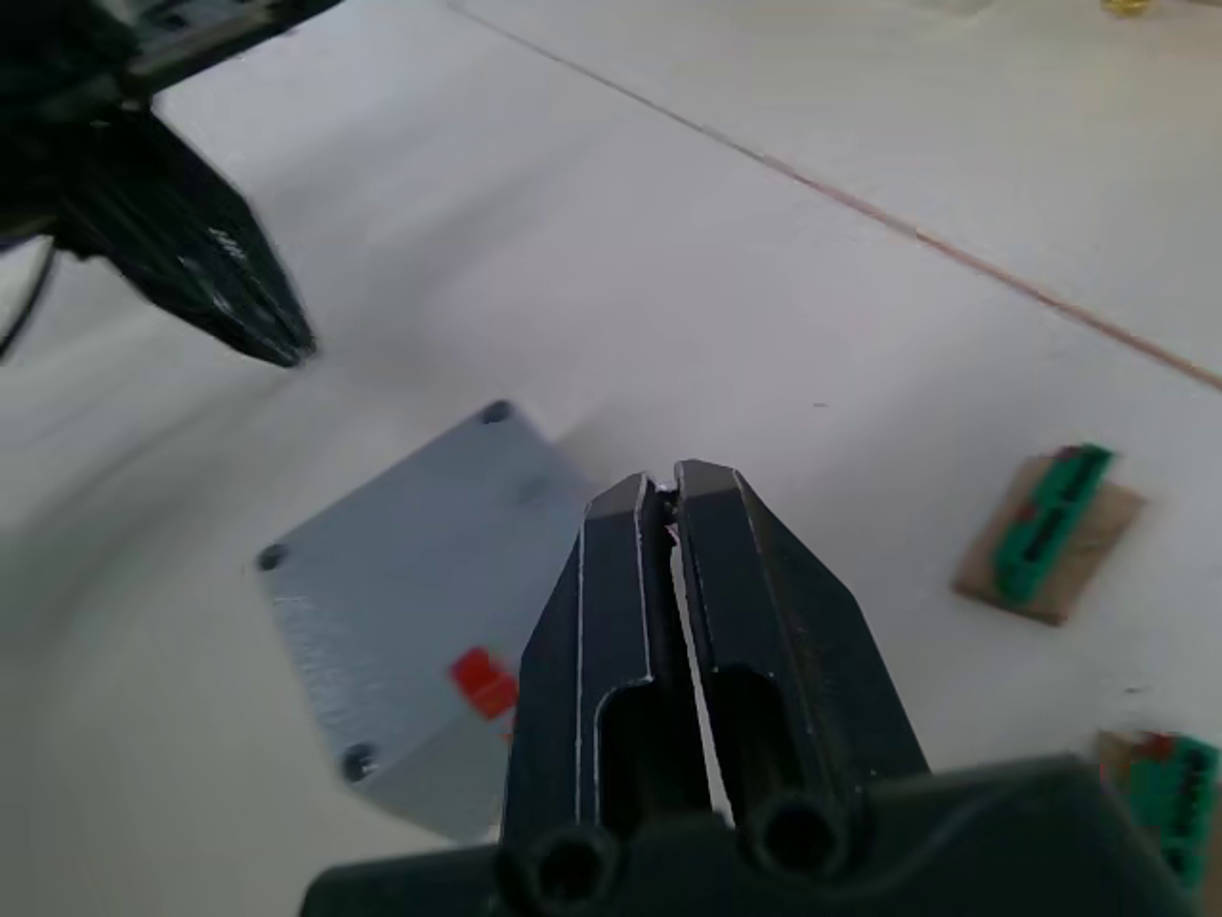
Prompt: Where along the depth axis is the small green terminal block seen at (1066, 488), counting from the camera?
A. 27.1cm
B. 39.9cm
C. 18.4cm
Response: C

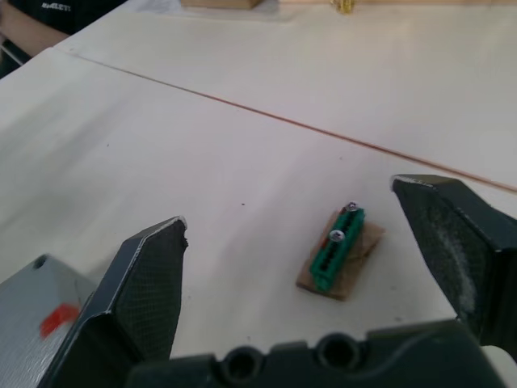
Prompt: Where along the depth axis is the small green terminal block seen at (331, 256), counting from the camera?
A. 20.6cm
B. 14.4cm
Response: B

